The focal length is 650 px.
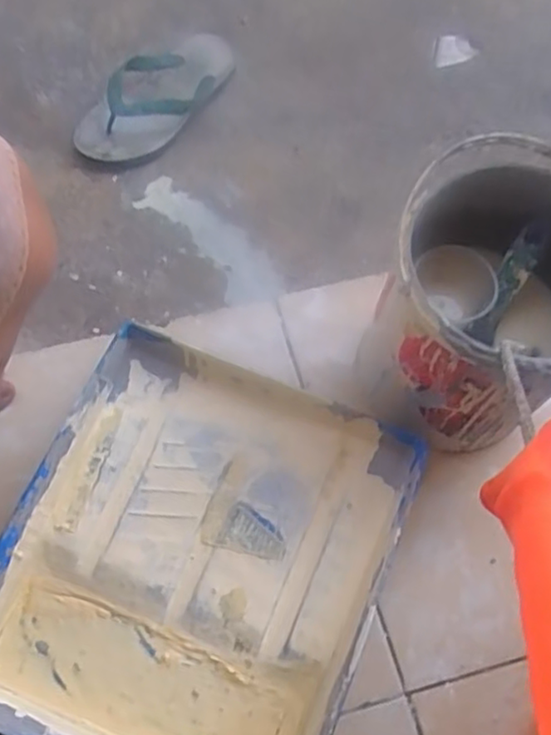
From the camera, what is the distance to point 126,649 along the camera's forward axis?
51.3cm

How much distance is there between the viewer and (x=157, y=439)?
1.877 feet

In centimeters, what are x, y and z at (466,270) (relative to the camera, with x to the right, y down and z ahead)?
(16.3, -8.0, 58.6)

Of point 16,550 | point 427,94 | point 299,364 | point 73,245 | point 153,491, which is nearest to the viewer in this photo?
point 16,550

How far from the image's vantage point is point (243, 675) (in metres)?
0.508

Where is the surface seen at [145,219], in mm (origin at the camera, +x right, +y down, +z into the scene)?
(-157, -173, 802)

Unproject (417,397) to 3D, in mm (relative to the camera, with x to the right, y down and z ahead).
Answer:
(120, 28, 564)

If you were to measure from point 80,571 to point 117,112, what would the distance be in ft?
1.830

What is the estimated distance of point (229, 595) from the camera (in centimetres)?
51.8

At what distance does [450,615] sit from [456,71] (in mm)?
751

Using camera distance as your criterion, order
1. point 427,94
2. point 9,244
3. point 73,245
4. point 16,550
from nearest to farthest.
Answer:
point 9,244 < point 16,550 < point 73,245 < point 427,94

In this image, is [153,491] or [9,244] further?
[153,491]

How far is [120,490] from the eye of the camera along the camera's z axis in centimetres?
55.1

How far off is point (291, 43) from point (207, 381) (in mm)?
569

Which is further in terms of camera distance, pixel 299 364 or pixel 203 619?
pixel 299 364

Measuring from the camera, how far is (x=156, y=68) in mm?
859

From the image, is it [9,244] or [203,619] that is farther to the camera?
[203,619]

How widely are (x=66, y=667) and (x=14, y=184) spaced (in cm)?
39.5

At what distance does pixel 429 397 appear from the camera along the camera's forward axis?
0.553 metres

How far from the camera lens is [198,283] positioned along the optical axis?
2.524 ft

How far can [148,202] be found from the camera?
810 mm

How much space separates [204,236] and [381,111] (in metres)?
0.289

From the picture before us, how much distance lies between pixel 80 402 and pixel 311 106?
0.530m
